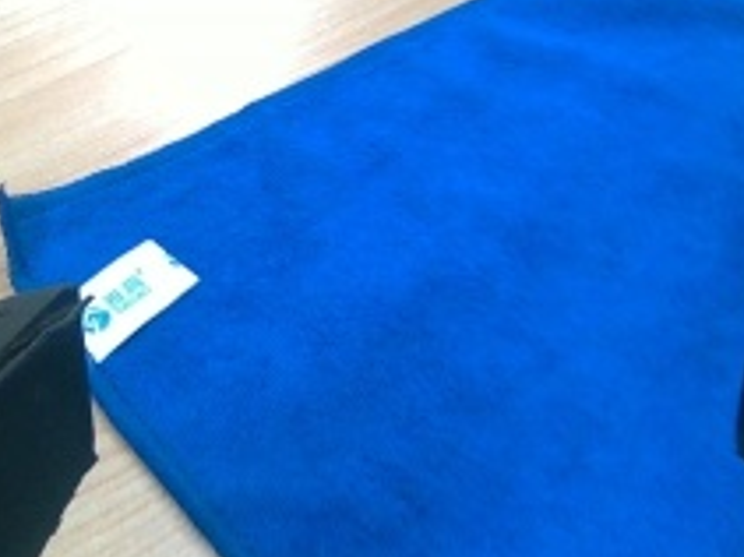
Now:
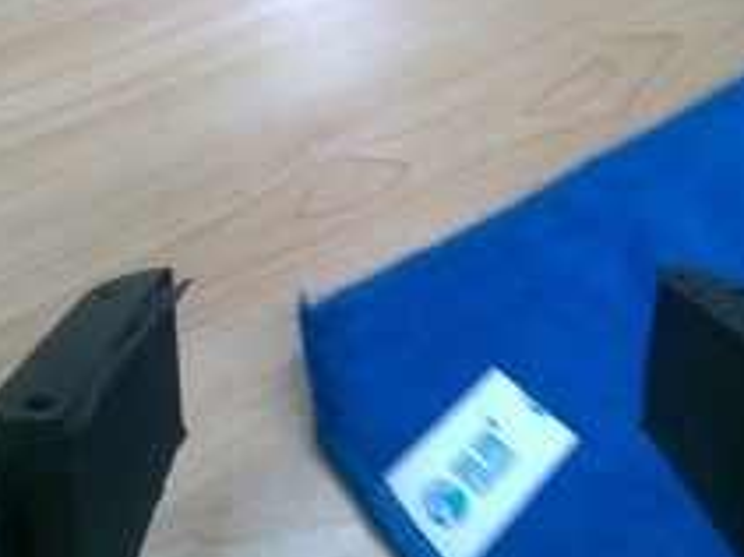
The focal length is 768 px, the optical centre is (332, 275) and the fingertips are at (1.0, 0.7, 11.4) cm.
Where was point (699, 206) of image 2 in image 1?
[335, 134]
